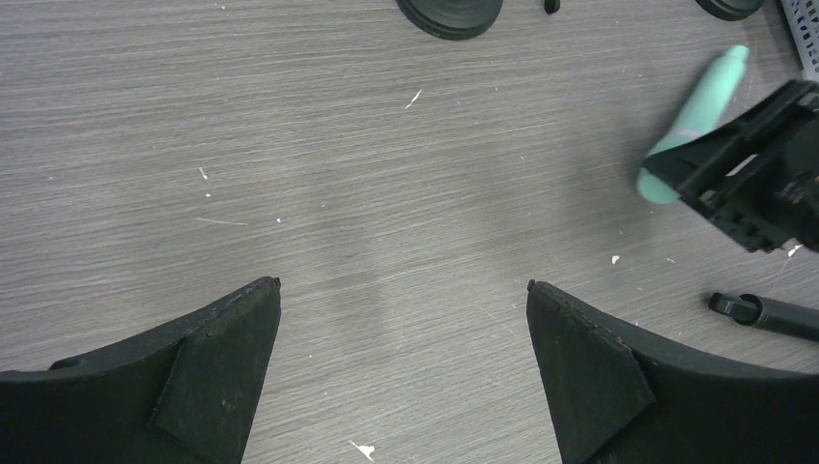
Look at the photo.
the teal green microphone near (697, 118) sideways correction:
right by 11.0 in
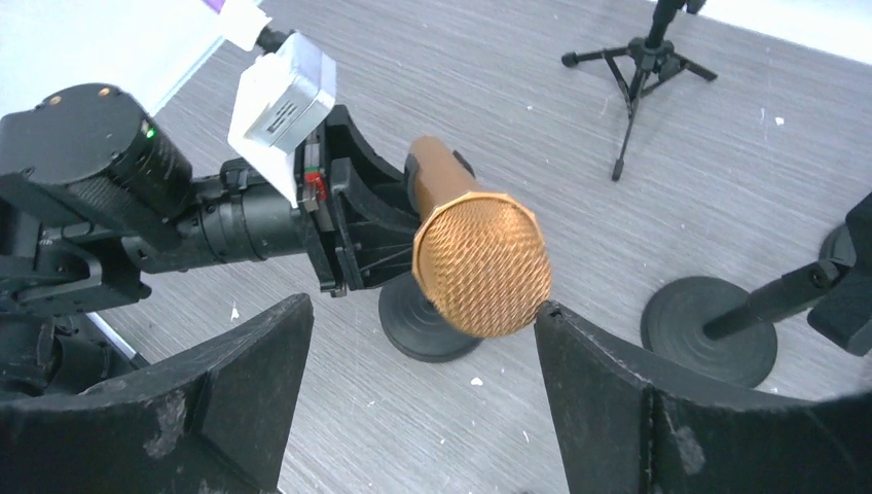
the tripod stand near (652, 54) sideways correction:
right by 8.5 in
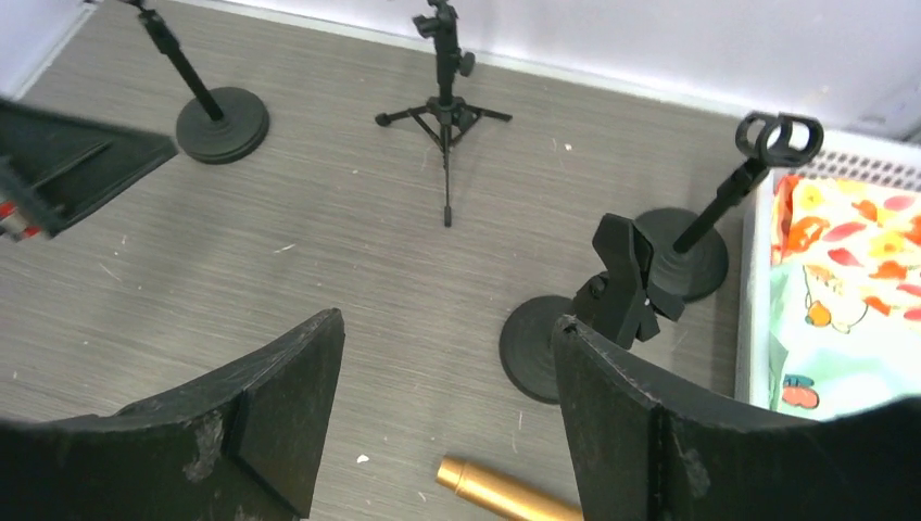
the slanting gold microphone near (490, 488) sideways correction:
right by 1.3 in
